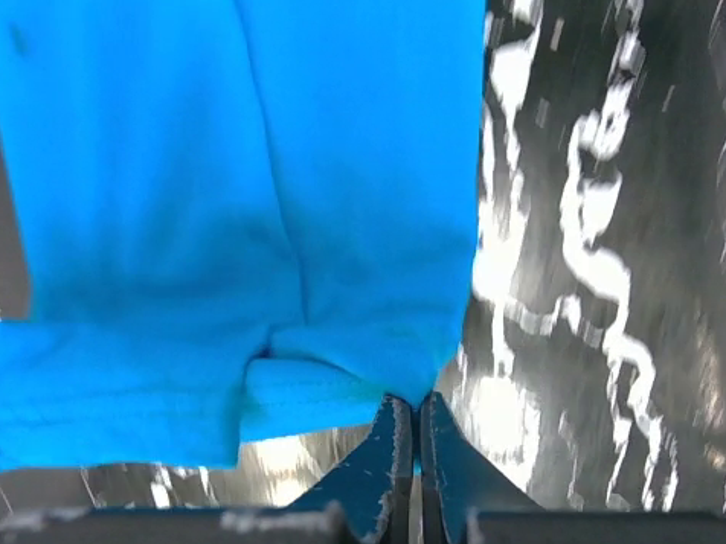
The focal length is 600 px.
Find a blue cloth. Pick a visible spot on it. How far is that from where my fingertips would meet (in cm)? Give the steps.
Where the fingertips would meet: at (416, 407), depth ≈ 14.9 cm
Blue cloth: at (240, 136), depth ≈ 23.2 cm
Ahead = object depth - fingertip depth = 23.2 - 14.9 = 8.3 cm
Right of the fingertips ≈ -7.0 cm
Down from the fingertips ≈ -9.5 cm
Straight-line distance = sqrt(ahead^2 + right^2 + down^2) = sqrt(8.3^2 + (-7.0)^2 + (-9.5)^2) = 14.4 cm
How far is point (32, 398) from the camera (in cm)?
17.0
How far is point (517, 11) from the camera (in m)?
0.23
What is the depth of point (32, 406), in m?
0.17
